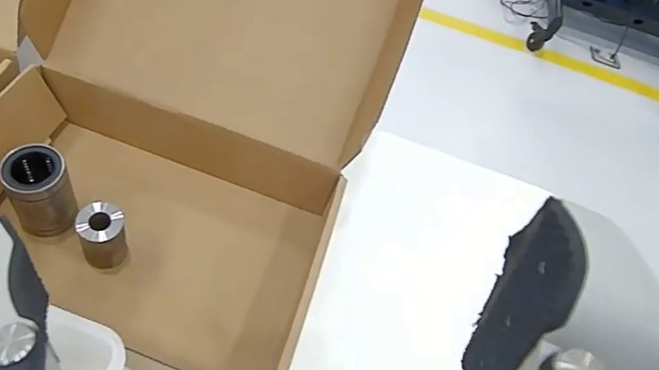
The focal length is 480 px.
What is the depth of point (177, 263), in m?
0.432
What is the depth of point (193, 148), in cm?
47.3
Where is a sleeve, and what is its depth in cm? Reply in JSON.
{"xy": [35, 188], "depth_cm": 37.6}
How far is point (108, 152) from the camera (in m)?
0.489
